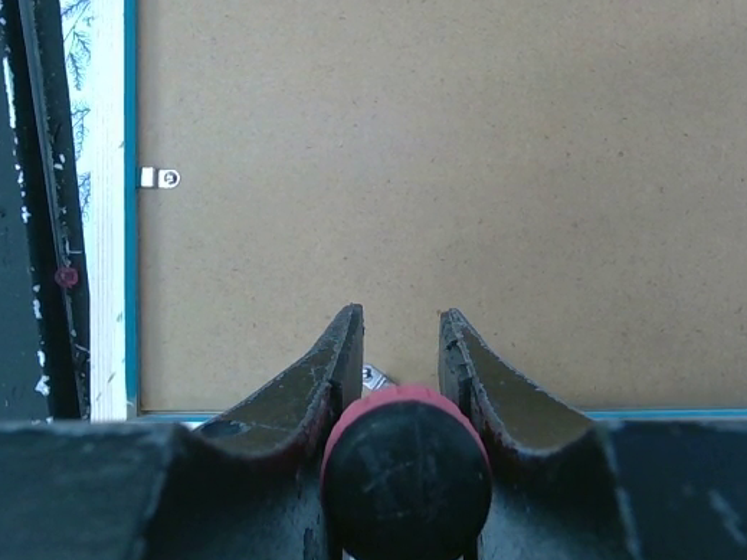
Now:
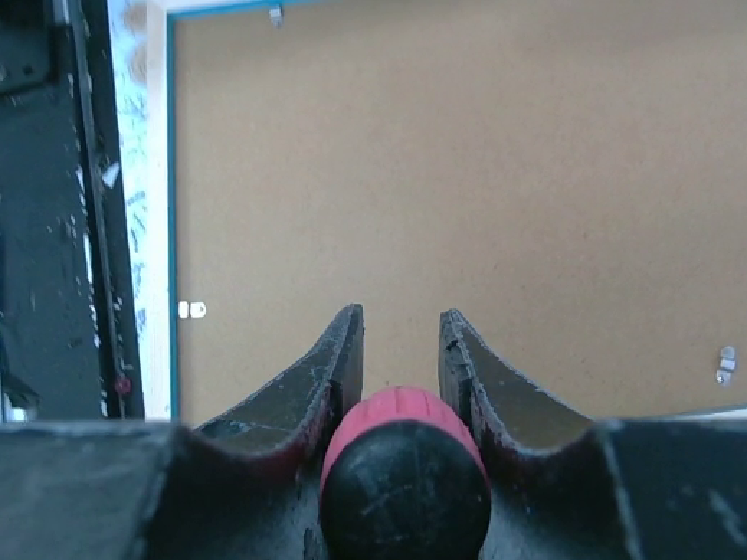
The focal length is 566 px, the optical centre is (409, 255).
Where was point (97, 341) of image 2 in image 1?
[25, 214]
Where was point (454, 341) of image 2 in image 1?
on the gripper
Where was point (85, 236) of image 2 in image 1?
[4, 60]
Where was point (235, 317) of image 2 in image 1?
[220, 193]
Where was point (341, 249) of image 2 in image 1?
[381, 101]
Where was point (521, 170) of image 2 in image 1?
out of view
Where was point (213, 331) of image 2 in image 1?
[190, 212]
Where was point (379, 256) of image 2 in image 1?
[438, 116]
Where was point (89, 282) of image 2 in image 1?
[12, 129]
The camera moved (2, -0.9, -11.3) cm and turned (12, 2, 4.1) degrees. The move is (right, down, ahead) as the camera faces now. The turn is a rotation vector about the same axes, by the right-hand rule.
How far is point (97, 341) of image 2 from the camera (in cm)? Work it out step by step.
In image 1: (25, 214)
Lens distortion: small
Without the rotation = (25, 214) rotated by (-12, -2, -4.1) degrees = (-7, 363)
Disparity in x = -7 - 97 = -104 px
Pixels from centre = -7 - 409 = -416 px
Depth = (focal length · move right - pixels from centre · move ahead) / disparity = (566 · 2 - (-416) · (-11.3)) / (-104) = (1132 - 4700.8) / (-104) = -3568.8 / (-104) = 34.3 cm
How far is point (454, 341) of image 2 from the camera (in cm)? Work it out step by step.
In image 1: it moves with the camera, so can't triangulate
Estimated depth ≈ 11.8 cm
